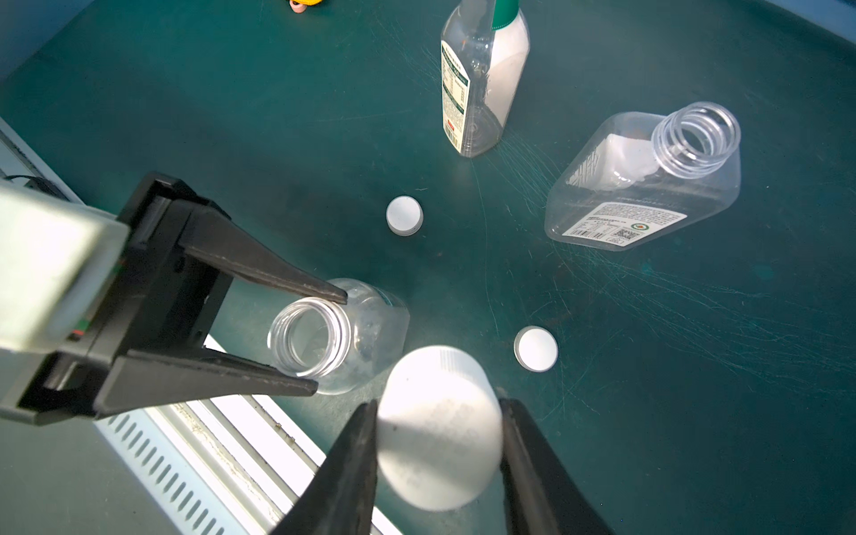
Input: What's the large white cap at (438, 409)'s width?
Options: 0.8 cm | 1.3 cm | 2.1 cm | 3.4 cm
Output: 3.4 cm
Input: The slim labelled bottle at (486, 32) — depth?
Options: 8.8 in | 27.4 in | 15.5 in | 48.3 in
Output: 8.8 in
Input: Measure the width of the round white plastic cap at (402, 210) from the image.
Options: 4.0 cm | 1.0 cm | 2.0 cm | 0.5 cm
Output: 4.0 cm
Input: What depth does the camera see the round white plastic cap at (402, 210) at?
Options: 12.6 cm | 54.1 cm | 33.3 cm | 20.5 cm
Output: 33.3 cm
